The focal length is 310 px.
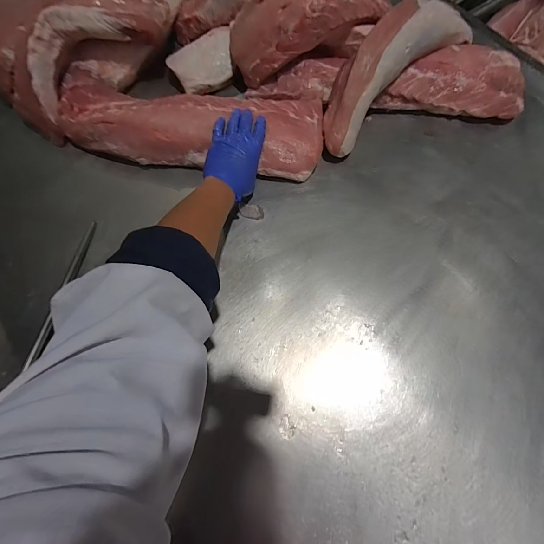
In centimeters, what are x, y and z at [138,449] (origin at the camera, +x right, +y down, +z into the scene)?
(-8.5, 11.2, 19.8)

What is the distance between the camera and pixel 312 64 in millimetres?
589

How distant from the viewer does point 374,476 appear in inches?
17.10

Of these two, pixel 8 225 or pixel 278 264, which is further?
pixel 8 225

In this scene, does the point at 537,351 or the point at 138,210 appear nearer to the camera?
the point at 537,351

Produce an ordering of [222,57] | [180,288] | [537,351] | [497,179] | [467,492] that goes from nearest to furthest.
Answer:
1. [180,288]
2. [467,492]
3. [537,351]
4. [497,179]
5. [222,57]

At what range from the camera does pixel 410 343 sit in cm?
49.0

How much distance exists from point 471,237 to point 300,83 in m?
0.422

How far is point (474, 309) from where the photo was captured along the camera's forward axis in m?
0.505

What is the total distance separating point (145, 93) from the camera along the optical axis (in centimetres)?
69.9

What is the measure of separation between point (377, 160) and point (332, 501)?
1.849ft

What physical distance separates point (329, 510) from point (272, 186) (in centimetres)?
51.4

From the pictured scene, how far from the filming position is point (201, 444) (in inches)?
18.22

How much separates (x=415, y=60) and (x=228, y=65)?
36.1 centimetres

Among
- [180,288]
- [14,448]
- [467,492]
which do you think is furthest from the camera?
[467,492]

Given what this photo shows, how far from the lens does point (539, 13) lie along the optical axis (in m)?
0.841

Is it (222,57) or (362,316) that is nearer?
(362,316)

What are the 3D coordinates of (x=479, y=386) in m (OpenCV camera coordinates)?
(0.307, 0.170, 0.464)

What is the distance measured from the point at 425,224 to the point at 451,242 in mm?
53

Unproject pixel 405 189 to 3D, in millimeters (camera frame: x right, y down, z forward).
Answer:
(246, -151, 574)

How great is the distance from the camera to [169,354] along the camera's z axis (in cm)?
24.8

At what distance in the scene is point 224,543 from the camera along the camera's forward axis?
42.3cm

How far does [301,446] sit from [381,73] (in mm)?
609
